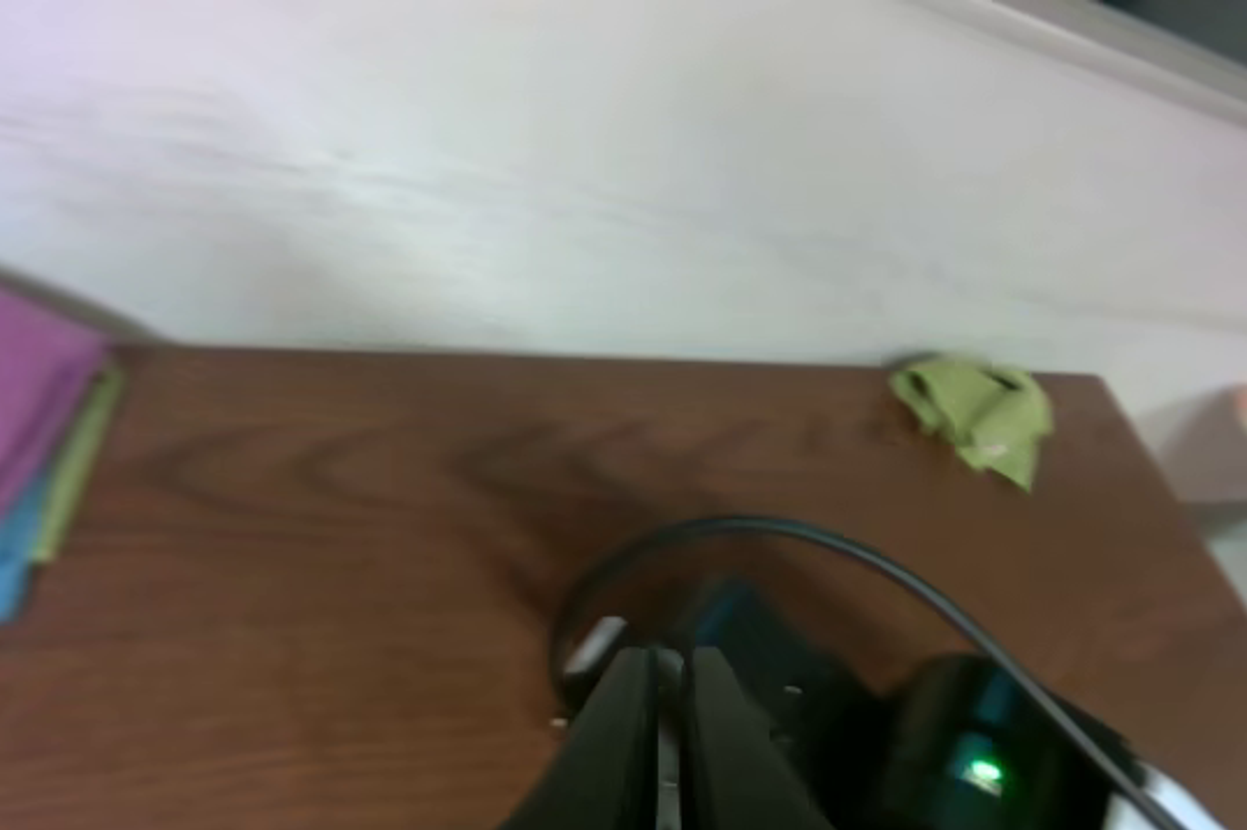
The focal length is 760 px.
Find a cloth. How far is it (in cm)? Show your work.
Position in the image: (979, 404)
Edges: (955, 446), (988, 364)
Span in the image = sqrt((988 - 955)^2 + (446 - 364)^2) = 88 px
True span ≈ 9.9 cm
Depth = focal length * true span / span in the image = 760 * 9.9 / 88 = 85.5 cm
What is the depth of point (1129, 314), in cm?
90.0
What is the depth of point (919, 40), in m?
0.52
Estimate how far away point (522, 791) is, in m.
0.47
